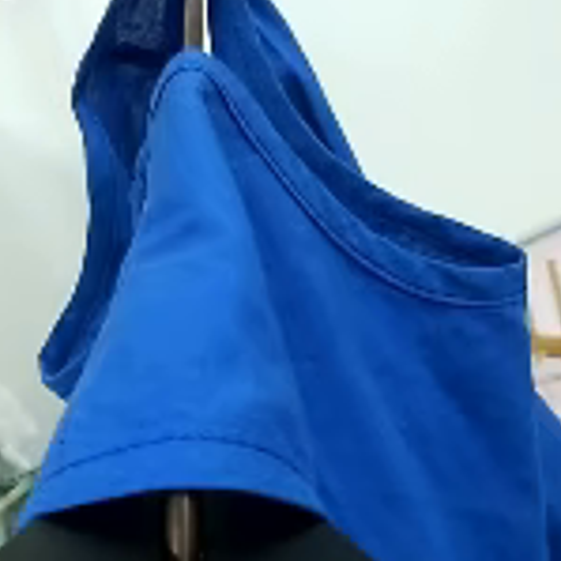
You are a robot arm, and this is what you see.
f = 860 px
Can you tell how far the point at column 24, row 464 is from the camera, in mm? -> That's 1148 mm.
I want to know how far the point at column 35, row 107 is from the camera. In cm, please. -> Depth: 119.4 cm.
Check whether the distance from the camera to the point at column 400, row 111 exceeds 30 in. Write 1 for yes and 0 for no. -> 1
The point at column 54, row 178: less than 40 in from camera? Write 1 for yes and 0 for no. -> 0
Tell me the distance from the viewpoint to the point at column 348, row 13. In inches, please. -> I'd say 50.5 in.
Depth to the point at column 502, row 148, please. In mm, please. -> Depth: 1379 mm.
